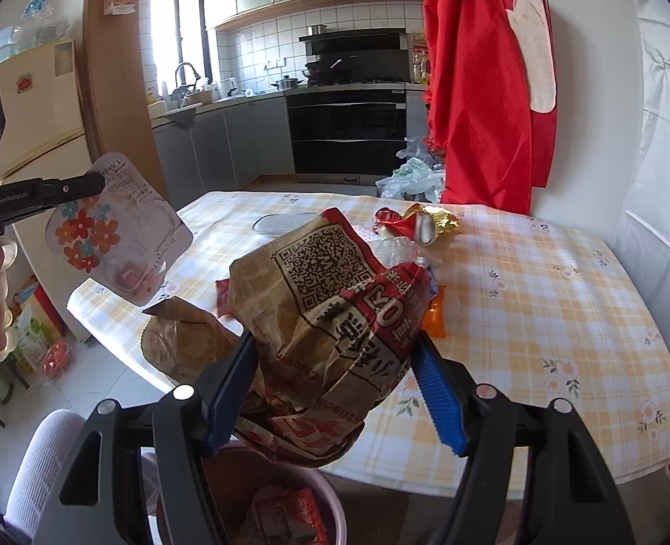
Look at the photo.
From the lens, the crumpled brown paper bag at (325, 284) is about 12 centimetres away.
Looking through the camera, the spot at (380, 224) is about 44 centimetres away.
From the crumpled brown paper bag at (325, 284) to the spot at (374, 154) it is 204 centimetres.
Of the spot at (388, 25) and the spot at (139, 194), the more remote from the camera is the spot at (388, 25).
